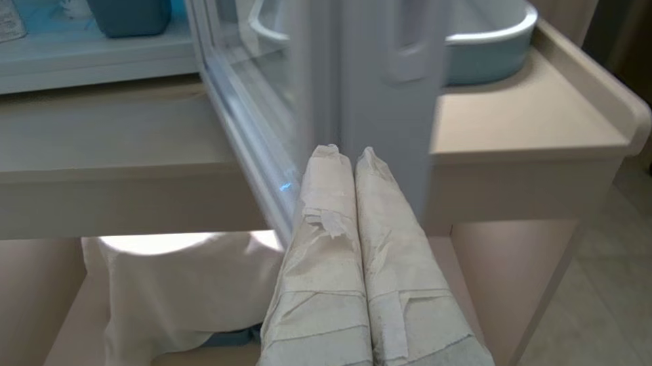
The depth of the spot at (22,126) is 475 millimetres.
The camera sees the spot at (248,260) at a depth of 676 millimetres.
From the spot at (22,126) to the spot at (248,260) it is 343 millimetres.
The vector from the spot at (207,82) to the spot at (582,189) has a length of 397 millimetres.
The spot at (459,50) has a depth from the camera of 493 millimetres.
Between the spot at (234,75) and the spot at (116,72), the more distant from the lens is the spot at (116,72).
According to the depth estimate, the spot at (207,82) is 446 millimetres from the camera.
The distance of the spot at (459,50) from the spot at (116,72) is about 390 millimetres.
